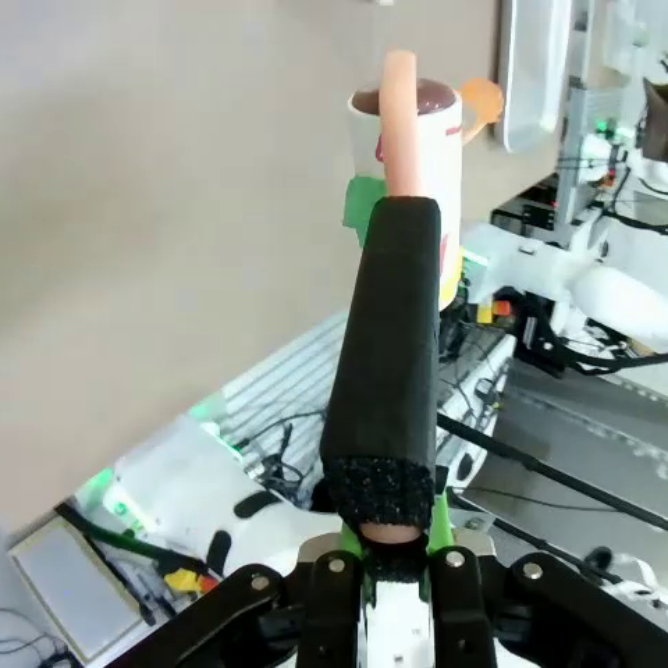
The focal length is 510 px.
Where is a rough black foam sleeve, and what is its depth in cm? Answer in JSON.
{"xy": [376, 448], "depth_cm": 8.4}
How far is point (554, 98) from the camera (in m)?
0.861
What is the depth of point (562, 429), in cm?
366.3
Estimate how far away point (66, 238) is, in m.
0.284
